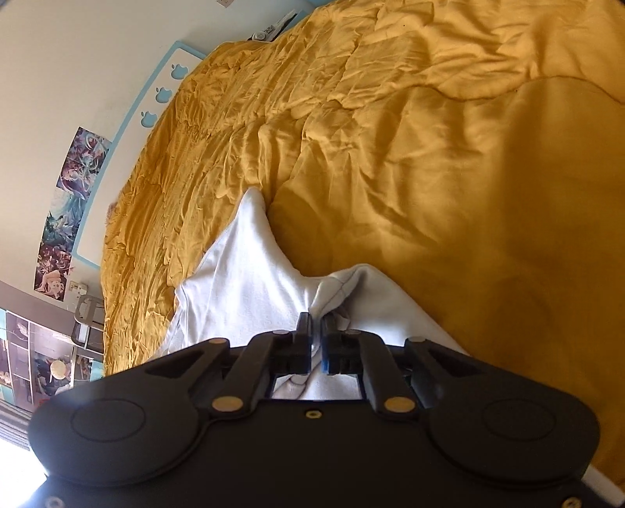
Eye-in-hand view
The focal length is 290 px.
A string stretched from pixel x=238, y=365 to pixel x=227, y=216 would measure 13.5 inches.
In this image, the depth of pixel x=474, y=323 is roughly 3.6 inches.
Pixel x=149, y=185 lies at roughly 48.6 inches from the camera.
The depth of pixel x=433, y=201 is 5.2 inches.
The camera's distance to pixel x=227, y=216 comes out to 15.4 inches.
The distance from the camera to pixel x=137, y=67 is 47.9 inches.
From the viewpoint of this photo, pixel x=122, y=111 is 51.1 inches away.
